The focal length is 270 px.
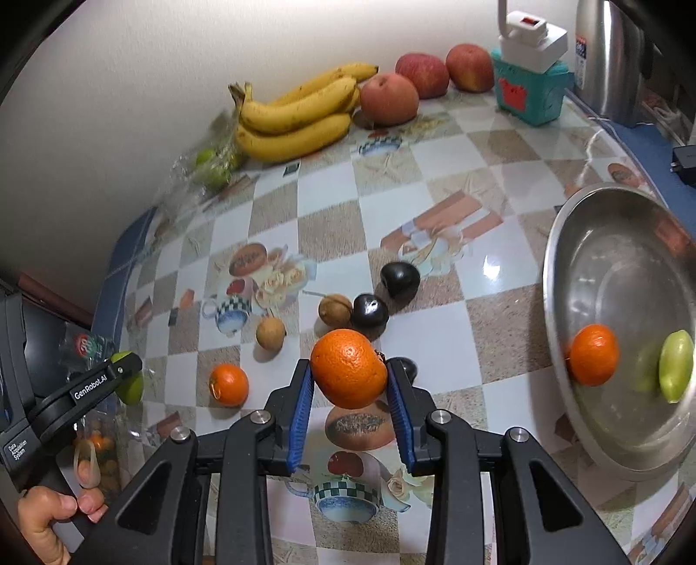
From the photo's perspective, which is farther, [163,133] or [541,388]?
[163,133]

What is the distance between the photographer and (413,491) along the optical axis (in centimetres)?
14.0

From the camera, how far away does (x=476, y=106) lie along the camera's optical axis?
0.245 meters

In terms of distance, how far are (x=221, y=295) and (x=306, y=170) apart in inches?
6.91

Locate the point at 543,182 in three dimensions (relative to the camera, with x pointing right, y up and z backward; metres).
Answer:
(0.182, 0.108, -0.179)

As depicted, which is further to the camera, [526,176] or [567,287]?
[526,176]

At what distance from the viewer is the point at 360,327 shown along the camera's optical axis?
0.186 m

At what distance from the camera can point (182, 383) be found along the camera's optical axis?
0.249m

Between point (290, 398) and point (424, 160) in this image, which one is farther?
point (424, 160)

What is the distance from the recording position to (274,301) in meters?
0.239

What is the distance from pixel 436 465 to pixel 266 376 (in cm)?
17.9

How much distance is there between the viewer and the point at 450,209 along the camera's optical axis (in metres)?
0.206

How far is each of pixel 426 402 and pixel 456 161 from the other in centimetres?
23.2

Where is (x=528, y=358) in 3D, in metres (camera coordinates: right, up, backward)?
(0.123, -0.040, -0.147)

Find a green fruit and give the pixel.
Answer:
[675, 365]

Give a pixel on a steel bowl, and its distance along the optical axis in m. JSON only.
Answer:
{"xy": [566, 244], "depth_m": 0.141}

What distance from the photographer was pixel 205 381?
9.35 inches

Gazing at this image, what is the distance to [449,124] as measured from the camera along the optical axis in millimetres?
243

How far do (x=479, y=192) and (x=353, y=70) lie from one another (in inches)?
9.34

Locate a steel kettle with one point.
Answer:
[609,57]
